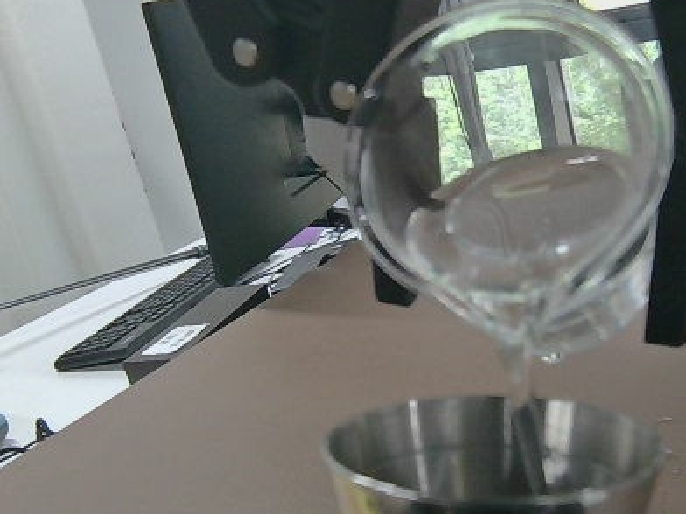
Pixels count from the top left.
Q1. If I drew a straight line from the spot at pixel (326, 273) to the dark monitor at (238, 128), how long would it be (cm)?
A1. 20.4 centimeters

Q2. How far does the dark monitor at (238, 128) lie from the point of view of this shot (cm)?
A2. 100.8 centimeters

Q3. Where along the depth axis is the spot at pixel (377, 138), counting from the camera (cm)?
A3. 13.5 centimeters

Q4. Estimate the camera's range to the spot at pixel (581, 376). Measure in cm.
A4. 60.6 centimeters

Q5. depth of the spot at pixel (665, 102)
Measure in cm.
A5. 12.1 centimeters

